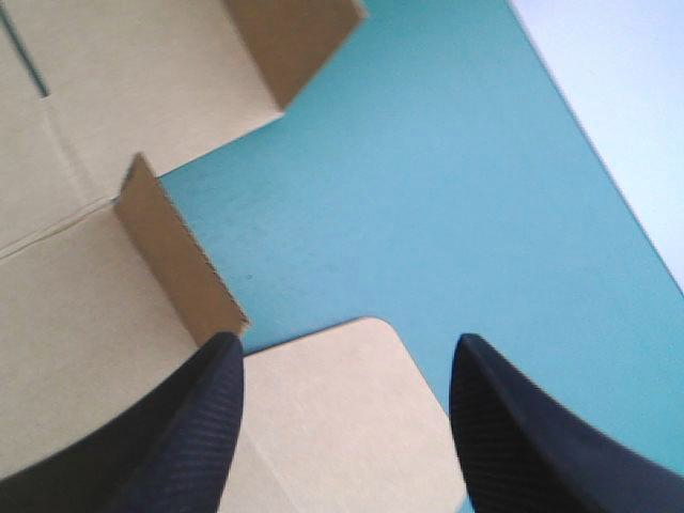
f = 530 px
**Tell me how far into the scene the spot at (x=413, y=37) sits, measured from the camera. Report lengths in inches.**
13.3 in.

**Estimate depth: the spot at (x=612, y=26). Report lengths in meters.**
0.402 m.

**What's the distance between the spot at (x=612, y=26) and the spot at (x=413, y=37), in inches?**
6.9 in.

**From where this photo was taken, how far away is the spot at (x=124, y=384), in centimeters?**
26.1 cm.

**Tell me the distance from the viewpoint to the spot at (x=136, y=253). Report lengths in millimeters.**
269 mm.

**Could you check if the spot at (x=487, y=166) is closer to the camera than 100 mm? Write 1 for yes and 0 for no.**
0

